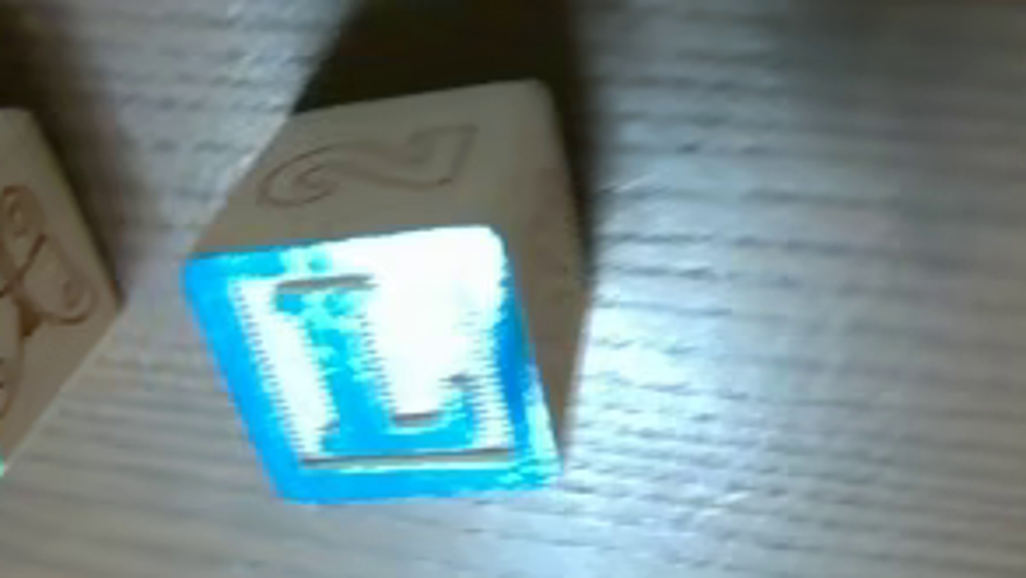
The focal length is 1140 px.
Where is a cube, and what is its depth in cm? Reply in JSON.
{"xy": [390, 260], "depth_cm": 9.8}
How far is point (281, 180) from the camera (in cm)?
11.0
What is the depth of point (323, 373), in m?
0.106
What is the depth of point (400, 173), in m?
0.106
